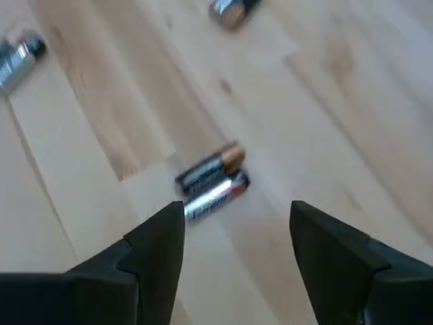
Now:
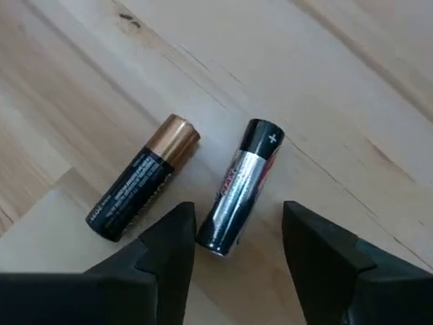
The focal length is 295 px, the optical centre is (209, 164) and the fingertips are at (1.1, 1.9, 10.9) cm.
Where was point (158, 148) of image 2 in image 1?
[222, 154]
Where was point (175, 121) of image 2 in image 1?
[236, 141]
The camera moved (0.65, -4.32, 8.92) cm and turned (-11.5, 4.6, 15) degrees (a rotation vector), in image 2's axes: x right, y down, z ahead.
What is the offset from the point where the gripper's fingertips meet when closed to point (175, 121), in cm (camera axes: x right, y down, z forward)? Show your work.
Same point in image 1: (236, 141)
Lens distortion: small
With the camera's turn undone = (236, 141) rotated by (11.5, -4.6, -15) degrees = (198, 77)
Disparity in y = 77 - 121 = -44 px
Pixels from centre = 77 - 164 = -87 px
Depth = (focal length * move down - pixels from centre * move ahead) / disparity = (295 * (-4.32) - (-87) * 8.92) / (-44) = (-1274.4 - (-776.04)) / (-44) = -498.36 / (-44) = 11.3 cm
Right of the camera = (x - centre x) * depth / focal length = (175 - 209) * 11.3 / 295 = -1.3 cm
Down from the camera = (y - centre y) * depth / focal length = (121 - 164) * 11.3 / 295 = -1.6 cm
Offset = (right, down, depth) - fingertips = (-1.3, -1.6, 11.3) - (1.1, 1.9, 10.9) = (-2.4, -3.5, 0.4) cm
Would the fingertips close on that exact spot? no
